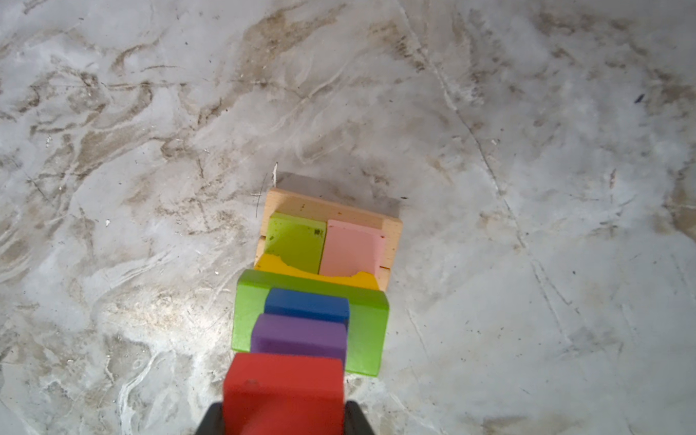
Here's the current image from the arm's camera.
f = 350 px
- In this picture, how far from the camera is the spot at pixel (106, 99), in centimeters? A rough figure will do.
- About 18 cm
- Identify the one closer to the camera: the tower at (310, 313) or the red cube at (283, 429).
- The red cube
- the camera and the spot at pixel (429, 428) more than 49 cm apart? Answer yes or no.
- No
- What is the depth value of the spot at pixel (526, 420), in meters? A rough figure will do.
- About 0.23 m
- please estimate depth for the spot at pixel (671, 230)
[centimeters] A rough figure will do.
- About 22 cm
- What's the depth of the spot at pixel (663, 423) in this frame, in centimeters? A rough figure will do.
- About 23 cm
